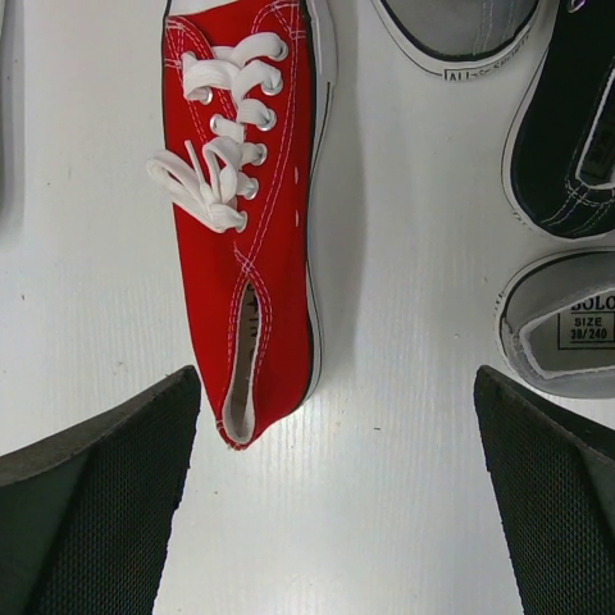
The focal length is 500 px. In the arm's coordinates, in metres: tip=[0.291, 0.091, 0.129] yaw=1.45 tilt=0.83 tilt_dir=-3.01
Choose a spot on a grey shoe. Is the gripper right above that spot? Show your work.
Grey shoe: pixel (459, 39)
Where the gripper would land: (395, 334)
Gap right in the picture ≈ 0.033 m
Gap up in the picture ≈ 0.129 m
Picture right, in the arm's axes = (cos(yaw), sin(yaw)) = (cos(1.45), sin(1.45)) = (0.121, 0.993)
Picture up, in the arm's axes = (-sin(yaw), cos(yaw)) = (-0.993, 0.121)
Move = gap right · picture right + gap up · picture up = 0.033 · (0.121, 0.993) + 0.129 · (-0.993, 0.121) = (-0.124, 0.048) m
New position = tip + move = (0.291, 0.091) + (-0.124, 0.048) = (0.167, 0.139) m
Length of the move = √((-0.124)² + 0.048²) = 0.133 m
Lined up (within 0.02 m)? 0.133 ≥ 0.02, so no
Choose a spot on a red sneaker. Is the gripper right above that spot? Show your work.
Red sneaker: pixel (247, 63)
Where the gripper would land: (395, 334)
Gap right in the picture ≈ -0.059 m
Gap up in the picture ≈ 0.126 m
Picture right, in the arm's axes = (cos(yaw), sin(yaw)) = (cos(1.45), sin(1.45)) = (0.121, 0.993)
Picture up, in the arm's axes = (-sin(yaw), cos(yaw)) = (-0.993, 0.121)
Move = gap right · picture right + gap up · picture up = -0.059 · (0.121, 0.993) + 0.126 · (-0.993, 0.121) = (-0.132, -0.043) m
New position = tip + move = (0.291, 0.091) + (-0.132, -0.043) = (0.159, 0.048) m
Length of the move = √((-0.132)² + (-0.043)²) = 0.139 m
Lined up (within 0.02 m)? 0.139 ≥ 0.02, so no
